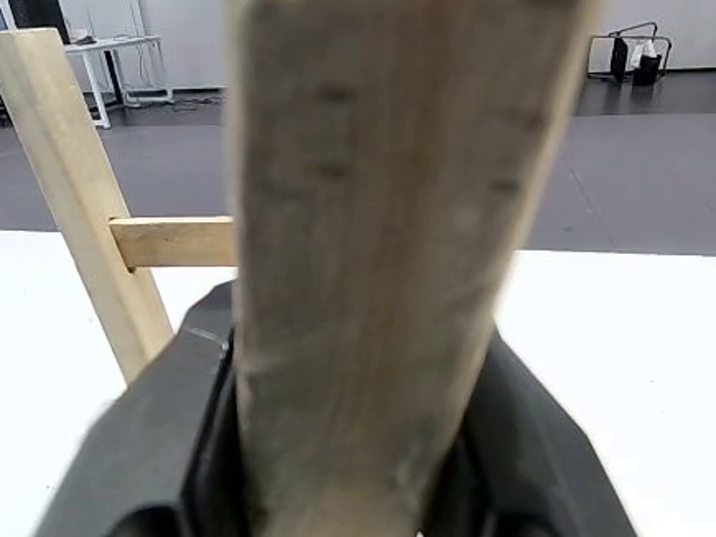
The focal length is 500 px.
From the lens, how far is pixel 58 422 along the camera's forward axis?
0.291 m

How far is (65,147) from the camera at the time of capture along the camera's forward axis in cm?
16.2

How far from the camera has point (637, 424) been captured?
275mm

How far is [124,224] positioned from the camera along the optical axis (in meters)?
0.179

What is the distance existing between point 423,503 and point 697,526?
227 mm

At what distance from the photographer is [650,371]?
0.308 meters

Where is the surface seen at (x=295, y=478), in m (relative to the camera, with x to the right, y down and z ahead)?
(-0.008, 0.026, 0.064)

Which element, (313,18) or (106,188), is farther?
(106,188)

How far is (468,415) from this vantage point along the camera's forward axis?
63 mm

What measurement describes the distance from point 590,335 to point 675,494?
11.5 centimetres

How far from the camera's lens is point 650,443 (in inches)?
10.42

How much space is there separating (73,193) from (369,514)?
15.1 centimetres

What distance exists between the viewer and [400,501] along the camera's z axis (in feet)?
0.217

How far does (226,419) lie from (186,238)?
0.130 m

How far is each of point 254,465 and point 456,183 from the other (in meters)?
0.042

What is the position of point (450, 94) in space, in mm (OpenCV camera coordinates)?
(8, -16, 44)

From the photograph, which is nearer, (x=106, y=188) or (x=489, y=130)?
(x=489, y=130)

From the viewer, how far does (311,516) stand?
2.63 inches

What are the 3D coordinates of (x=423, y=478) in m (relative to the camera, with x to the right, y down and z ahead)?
(0.008, 0.027, 0.065)

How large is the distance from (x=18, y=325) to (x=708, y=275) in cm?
52.6

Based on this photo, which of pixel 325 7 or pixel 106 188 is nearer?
pixel 325 7
